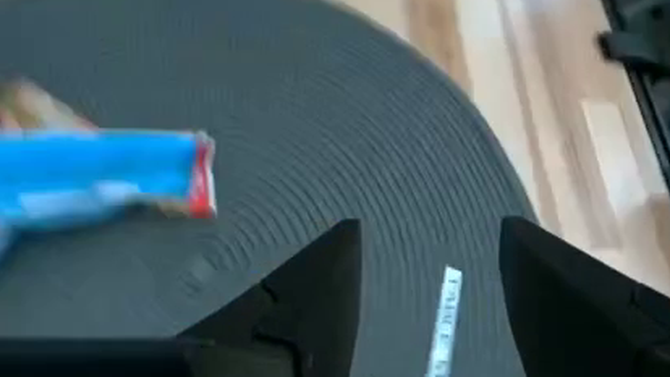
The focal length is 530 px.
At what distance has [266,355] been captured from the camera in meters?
0.06

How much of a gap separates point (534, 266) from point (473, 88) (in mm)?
281

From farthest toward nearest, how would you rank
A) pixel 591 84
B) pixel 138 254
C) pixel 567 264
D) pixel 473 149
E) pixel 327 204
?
1. pixel 591 84
2. pixel 473 149
3. pixel 327 204
4. pixel 138 254
5. pixel 567 264

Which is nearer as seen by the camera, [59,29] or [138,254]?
[138,254]

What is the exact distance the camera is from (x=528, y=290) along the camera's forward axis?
0.09m

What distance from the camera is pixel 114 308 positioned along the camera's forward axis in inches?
9.53

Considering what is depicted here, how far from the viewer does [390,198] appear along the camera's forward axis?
29.5cm

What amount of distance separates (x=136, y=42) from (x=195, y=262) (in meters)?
0.13

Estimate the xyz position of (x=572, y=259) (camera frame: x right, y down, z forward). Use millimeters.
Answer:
(38, 11, 81)

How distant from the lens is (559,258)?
8.2 centimetres

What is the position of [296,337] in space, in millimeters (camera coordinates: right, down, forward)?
(-4, 17, 62)

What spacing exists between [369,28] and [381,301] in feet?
0.59

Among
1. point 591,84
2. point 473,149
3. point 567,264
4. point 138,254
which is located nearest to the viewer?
point 567,264

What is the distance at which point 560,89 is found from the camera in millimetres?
367

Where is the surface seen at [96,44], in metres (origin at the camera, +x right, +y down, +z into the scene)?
(-0.129, -0.079, 0.294)

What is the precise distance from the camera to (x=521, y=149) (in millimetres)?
335

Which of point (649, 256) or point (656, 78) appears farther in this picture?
point (656, 78)

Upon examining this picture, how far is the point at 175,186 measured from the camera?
248mm

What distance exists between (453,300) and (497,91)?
15.4 centimetres

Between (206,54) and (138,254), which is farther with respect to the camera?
(206,54)

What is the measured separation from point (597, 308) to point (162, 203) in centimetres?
21.4

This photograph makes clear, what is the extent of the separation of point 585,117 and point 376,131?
165 millimetres

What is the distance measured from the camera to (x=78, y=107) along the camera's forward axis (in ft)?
0.90
